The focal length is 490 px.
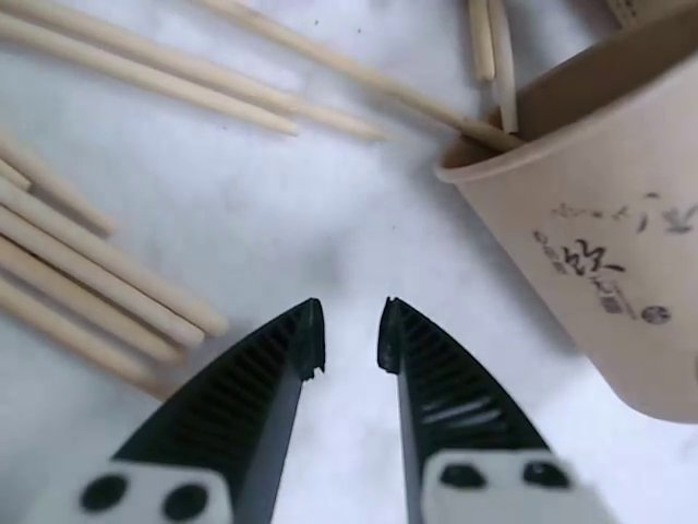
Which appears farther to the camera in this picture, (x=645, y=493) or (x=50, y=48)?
(x=645, y=493)

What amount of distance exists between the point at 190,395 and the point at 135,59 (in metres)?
0.100

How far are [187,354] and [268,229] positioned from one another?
4.3 centimetres

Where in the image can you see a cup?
[600,241]

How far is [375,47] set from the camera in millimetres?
162

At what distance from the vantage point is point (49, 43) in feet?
0.435

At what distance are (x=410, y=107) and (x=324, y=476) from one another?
0.394ft

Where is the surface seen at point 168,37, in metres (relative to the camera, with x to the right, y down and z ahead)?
(-0.056, -0.066, 0.145)

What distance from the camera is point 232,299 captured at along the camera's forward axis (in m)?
0.146

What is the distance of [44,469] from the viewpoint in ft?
0.428

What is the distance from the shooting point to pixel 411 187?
0.163m

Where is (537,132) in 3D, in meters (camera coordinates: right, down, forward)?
(0.059, -0.043, 0.165)

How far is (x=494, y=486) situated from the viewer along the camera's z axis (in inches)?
2.98

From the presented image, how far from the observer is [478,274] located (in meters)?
0.169

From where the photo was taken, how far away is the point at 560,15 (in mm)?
184

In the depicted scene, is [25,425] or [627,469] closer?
[25,425]

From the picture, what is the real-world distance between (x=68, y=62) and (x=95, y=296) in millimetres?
66
